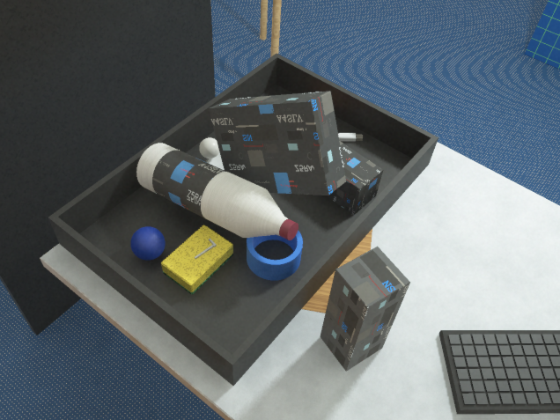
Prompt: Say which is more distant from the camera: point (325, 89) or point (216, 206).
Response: Point (325, 89)

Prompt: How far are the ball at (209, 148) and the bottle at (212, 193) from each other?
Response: About 0.181 metres

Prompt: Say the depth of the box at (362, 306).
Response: About 0.728 metres

